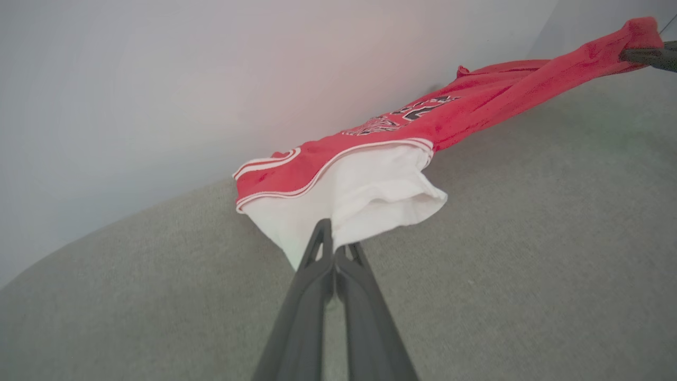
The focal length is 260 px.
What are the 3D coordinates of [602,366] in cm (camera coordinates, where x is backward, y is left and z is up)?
(-17.9, -20.0, -13.8)

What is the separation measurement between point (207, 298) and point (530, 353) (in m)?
0.262

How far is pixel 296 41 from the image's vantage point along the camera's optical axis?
34.1cm

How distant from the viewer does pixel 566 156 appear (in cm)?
28.0

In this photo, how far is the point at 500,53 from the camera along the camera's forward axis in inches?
18.90

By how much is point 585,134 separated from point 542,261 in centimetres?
19.6

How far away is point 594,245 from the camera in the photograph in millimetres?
224

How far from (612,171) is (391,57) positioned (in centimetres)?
31.7

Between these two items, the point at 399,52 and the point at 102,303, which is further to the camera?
the point at 399,52

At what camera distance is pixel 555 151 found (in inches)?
11.22

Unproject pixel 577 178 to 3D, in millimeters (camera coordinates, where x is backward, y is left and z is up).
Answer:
(-264, -255, 5)

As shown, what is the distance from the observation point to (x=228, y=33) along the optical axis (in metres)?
0.305

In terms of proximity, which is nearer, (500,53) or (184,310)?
(184,310)

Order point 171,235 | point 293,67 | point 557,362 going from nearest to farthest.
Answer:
point 557,362 → point 171,235 → point 293,67

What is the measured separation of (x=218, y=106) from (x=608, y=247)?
47.5cm

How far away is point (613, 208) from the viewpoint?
0.243 metres

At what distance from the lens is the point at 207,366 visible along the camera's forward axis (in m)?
0.198
